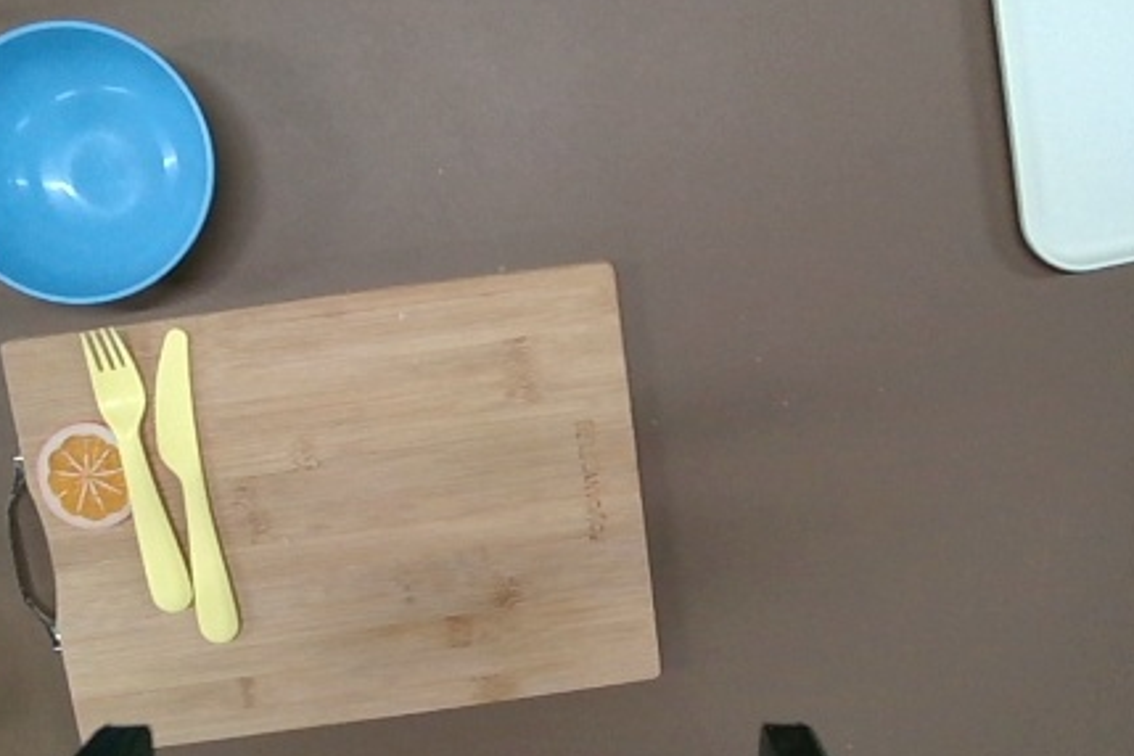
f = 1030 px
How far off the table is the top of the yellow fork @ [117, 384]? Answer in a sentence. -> The top of the yellow fork @ [117, 384] is 1.8 cm above the table.
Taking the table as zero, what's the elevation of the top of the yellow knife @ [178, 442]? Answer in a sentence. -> Measured up from the table, the highest point of the yellow knife @ [178, 442] is at 1.7 cm.
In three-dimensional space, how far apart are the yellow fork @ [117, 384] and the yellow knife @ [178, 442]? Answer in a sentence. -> Going straight from the yellow fork @ [117, 384] to the yellow knife @ [178, 442] covers 4.4 cm.
